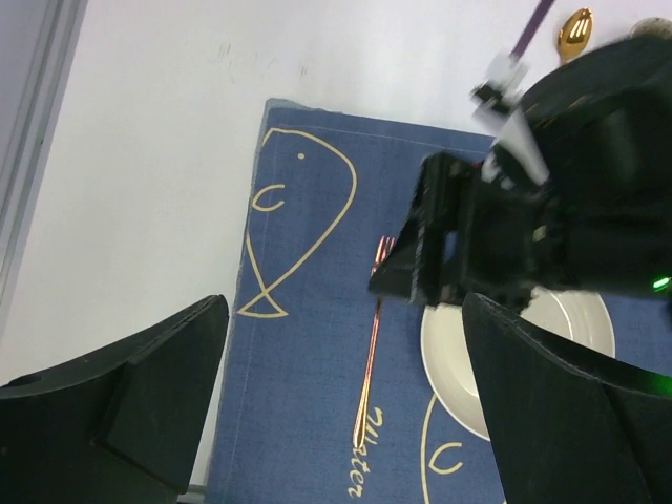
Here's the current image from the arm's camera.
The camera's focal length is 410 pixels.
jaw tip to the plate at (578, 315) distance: 37 centimeters.
